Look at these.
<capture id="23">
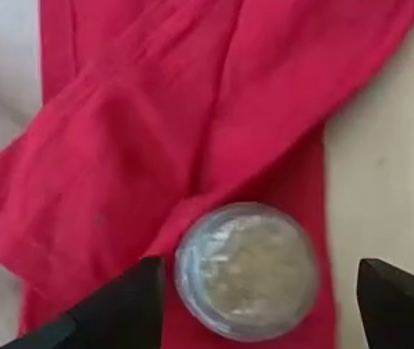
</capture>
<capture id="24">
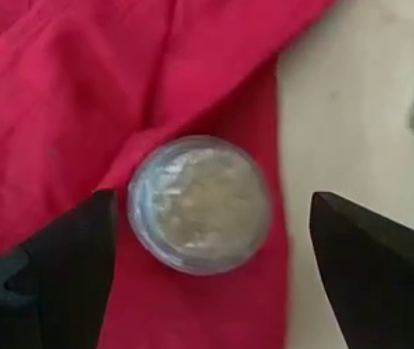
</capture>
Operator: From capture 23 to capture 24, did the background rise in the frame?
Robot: yes
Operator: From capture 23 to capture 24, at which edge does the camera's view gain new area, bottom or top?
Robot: bottom
